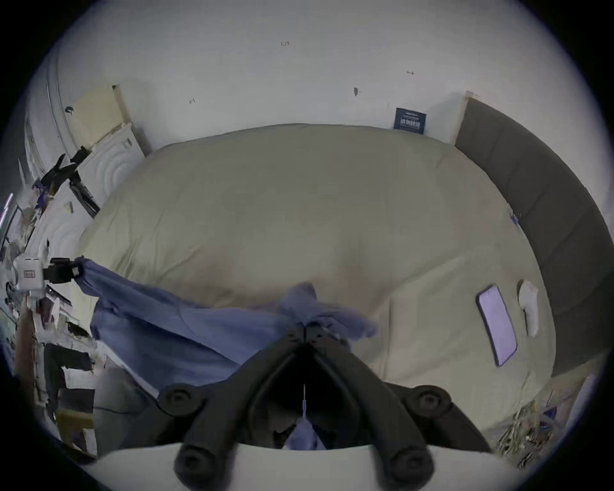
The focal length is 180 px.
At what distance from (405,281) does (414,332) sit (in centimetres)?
9.1

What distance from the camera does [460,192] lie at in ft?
1.330

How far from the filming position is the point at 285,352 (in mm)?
76

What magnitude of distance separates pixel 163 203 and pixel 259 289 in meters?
0.498

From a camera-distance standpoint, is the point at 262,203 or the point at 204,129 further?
the point at 204,129

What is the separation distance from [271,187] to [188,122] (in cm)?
104.8

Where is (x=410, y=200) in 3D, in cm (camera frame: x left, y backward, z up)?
(-25.9, -40.1, 11.4)

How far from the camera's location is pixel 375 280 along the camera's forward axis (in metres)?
0.295

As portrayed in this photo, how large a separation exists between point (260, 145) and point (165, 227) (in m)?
0.481

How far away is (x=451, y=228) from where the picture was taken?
1.107ft

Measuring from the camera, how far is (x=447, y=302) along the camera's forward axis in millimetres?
253

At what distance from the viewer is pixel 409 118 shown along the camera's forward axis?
71.2cm

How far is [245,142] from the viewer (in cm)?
70.7

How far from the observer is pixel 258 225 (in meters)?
0.386

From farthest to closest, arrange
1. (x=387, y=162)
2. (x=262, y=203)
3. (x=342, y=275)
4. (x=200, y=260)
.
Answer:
1. (x=387, y=162)
2. (x=262, y=203)
3. (x=200, y=260)
4. (x=342, y=275)

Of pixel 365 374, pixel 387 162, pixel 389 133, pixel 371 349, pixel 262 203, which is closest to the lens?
pixel 365 374

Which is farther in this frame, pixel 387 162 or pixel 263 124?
pixel 263 124

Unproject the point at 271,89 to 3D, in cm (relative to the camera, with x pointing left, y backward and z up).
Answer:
(18.6, -71.1, 82.0)

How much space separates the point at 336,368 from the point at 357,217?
34.9 centimetres

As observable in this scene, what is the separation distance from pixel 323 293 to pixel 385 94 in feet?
3.225

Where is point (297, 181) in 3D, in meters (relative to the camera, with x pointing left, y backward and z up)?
(0.027, -0.474, 0.176)

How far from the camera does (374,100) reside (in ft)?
2.259

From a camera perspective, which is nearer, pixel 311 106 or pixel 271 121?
pixel 311 106
